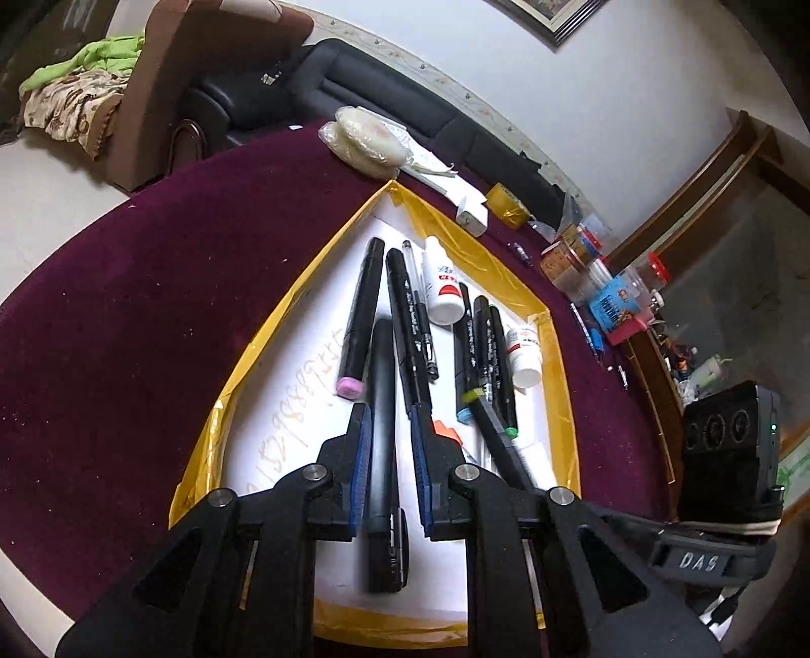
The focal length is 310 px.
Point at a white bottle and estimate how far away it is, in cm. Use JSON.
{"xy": [443, 293], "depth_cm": 23.7}
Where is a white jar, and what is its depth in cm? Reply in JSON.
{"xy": [521, 339], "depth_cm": 27.3}
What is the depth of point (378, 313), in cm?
21.7
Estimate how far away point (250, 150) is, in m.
0.244
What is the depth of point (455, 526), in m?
0.068
